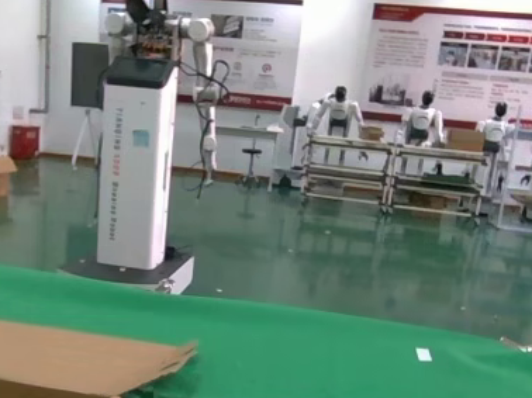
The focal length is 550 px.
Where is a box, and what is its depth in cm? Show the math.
Location: (463, 139)
Edge pixels: (447, 138), (483, 142)
Apparent size = sqrt((483 - 447)^2 + (142 - 138)^2) = 36 px
Real size: about 38.1 cm
Distance from the camera = focal length * real size / apparent size = 550 * 38.1 / 36 = 582.1 cm
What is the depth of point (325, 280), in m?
3.70
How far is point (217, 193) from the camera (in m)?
6.19
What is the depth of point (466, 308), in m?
3.41
